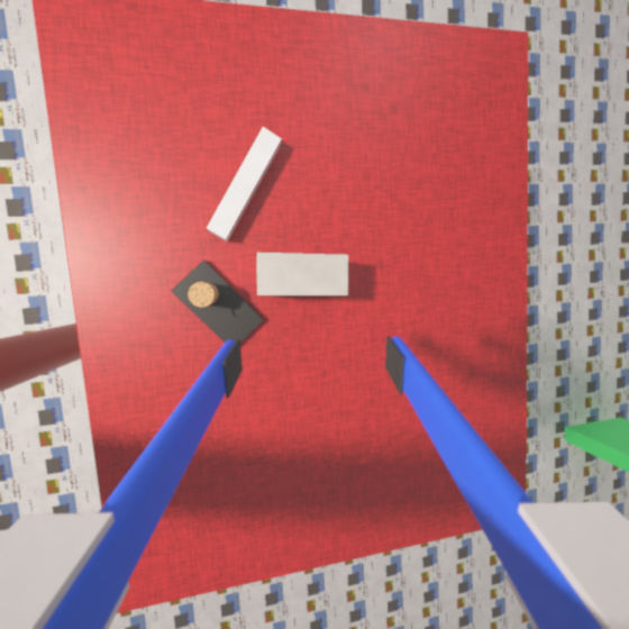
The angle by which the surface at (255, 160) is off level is 0°.
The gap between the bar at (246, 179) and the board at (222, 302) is 1.3 inches.
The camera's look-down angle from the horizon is 78°.
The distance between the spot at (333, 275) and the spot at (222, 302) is 5.5 inches.
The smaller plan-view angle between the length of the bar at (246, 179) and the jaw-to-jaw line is 60°.
